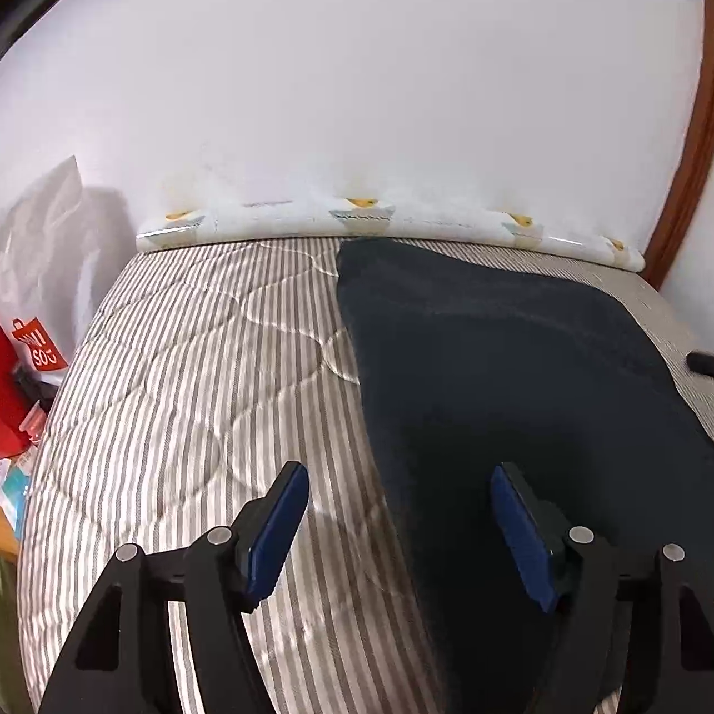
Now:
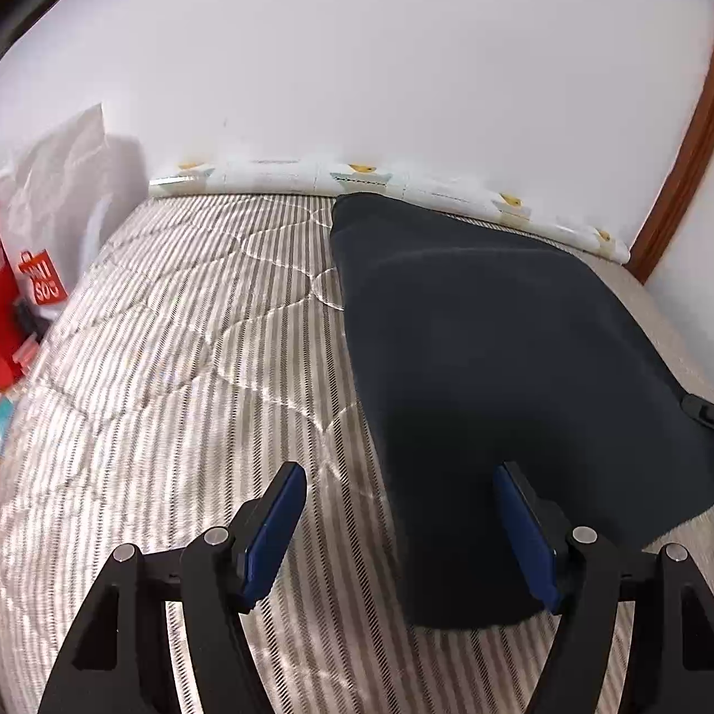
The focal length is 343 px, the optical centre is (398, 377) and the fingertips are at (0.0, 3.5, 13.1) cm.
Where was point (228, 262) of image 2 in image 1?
[229, 331]
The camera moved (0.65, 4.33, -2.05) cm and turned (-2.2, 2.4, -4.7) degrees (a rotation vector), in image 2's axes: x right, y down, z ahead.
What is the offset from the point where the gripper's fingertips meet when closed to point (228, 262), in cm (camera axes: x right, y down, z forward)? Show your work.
Same point in image 1: (229, 331)
Lens distortion: too large to triangulate
Depth by eye ≈ 26.2 cm
Right of the camera ≈ -15.0 cm
Down from the camera ≈ -10.1 cm
Offset = (right, down, depth) - fingertips = (-15.0, -10.1, 26.2) - (0.0, 3.5, 13.1) = (-15.0, -13.6, 13.1) cm
Between the fingers? no
